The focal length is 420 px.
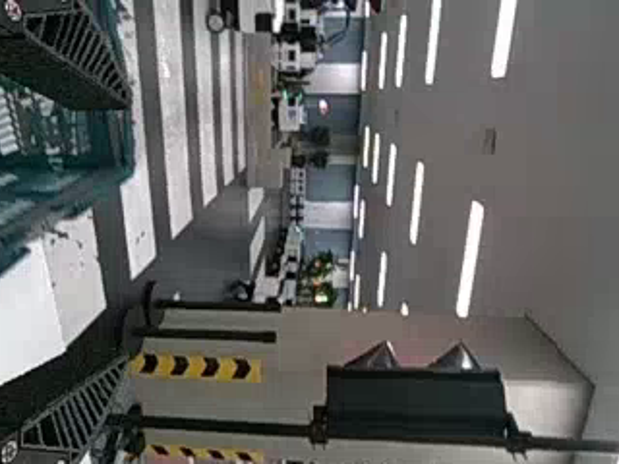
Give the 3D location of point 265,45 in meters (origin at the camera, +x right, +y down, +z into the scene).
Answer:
(-0.786, -3.352, 7.452)

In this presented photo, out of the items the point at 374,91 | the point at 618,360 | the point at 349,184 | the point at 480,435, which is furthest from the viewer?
the point at 349,184

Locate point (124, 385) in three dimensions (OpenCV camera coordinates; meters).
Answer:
(-1.090, 0.909, 2.411)

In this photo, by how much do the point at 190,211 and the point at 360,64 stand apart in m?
10.93

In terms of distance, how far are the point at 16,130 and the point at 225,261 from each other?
15.947 ft

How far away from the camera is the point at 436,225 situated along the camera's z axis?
18.212 ft

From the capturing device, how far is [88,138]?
411 millimetres

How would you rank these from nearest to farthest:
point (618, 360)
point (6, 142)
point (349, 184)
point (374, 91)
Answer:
point (6, 142) < point (618, 360) < point (374, 91) < point (349, 184)

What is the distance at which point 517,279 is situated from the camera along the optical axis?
334.8 cm

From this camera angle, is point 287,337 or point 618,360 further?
point 287,337

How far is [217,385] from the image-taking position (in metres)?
2.54

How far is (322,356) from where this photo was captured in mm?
2633

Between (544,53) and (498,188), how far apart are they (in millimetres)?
1125

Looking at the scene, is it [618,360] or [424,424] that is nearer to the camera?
[424,424]

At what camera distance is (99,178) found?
38.8cm

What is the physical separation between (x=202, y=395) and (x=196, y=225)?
1.71 m

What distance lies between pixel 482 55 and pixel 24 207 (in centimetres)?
462.0

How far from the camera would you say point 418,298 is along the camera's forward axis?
20.495 ft

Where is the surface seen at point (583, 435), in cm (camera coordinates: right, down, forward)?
(157.8, 118.2, 249.9)

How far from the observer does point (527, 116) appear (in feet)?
10.74

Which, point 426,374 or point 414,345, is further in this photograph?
point 414,345

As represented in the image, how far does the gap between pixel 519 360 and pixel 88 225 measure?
8.508 ft

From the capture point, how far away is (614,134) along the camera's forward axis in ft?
7.70
